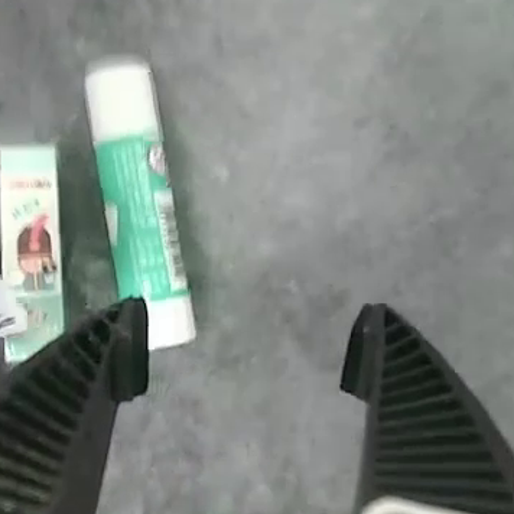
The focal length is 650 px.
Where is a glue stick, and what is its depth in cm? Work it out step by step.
Location: (120, 87)
Opposite edges: (105, 208), (172, 197)
Size in pixels = √((172 − 105)² + (208 − 197)²) = 68 px
Real size ≈ 2.0 cm
Distance = focal length × real size / size in pixels = 650 × 2.0 / 68 = 19.1 cm
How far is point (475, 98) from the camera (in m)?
0.226
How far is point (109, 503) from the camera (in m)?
0.190
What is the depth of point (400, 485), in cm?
8.2
